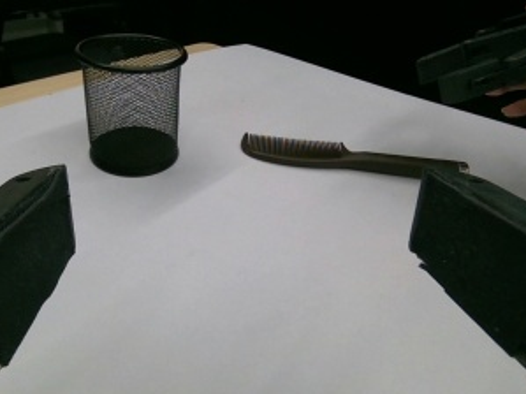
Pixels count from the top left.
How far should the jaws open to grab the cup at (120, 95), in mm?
About 74 mm.

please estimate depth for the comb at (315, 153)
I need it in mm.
383 mm or so.

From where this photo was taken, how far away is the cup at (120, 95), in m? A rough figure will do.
It's roughly 0.29 m from the lens.

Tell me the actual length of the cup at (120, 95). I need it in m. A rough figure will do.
I'd say 0.13 m.

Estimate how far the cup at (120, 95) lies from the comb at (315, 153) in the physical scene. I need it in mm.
Close to 198 mm.

